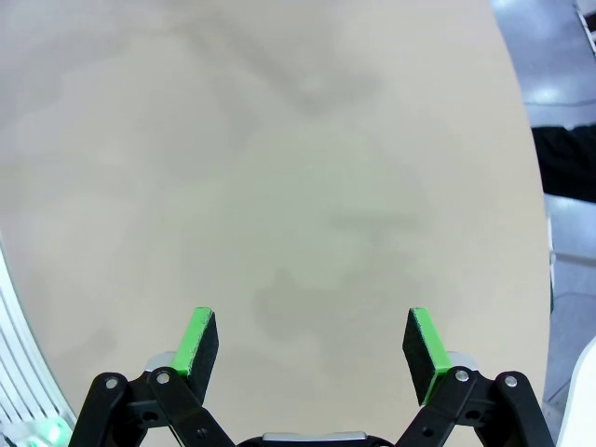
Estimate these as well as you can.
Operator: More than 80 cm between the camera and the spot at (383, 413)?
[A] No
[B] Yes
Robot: [A]
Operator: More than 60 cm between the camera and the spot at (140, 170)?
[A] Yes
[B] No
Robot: [B]
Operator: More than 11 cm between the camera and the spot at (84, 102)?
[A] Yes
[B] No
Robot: [A]
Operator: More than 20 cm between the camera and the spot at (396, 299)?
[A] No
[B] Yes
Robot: [B]
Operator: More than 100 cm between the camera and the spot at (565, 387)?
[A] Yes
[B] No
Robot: [A]
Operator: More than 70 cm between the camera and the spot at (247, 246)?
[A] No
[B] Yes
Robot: [A]
